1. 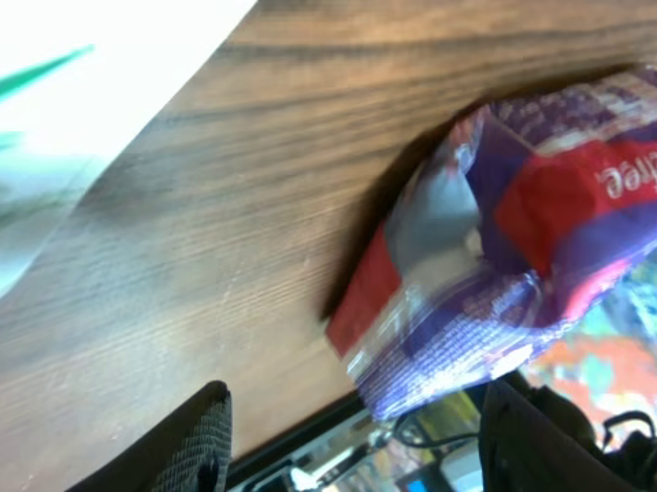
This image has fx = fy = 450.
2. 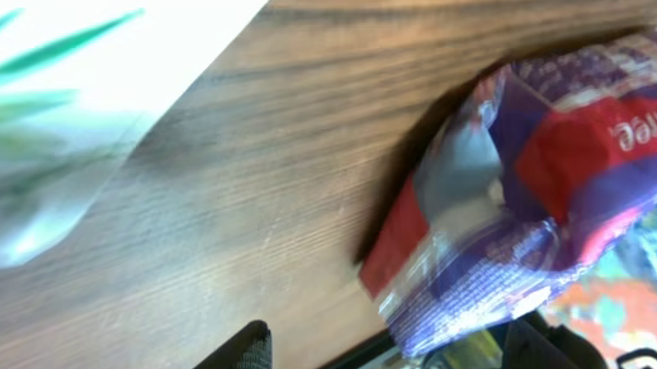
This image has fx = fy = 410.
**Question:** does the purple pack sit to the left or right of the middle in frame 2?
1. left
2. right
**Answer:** 2. right

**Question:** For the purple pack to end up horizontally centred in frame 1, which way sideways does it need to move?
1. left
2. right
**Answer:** 1. left

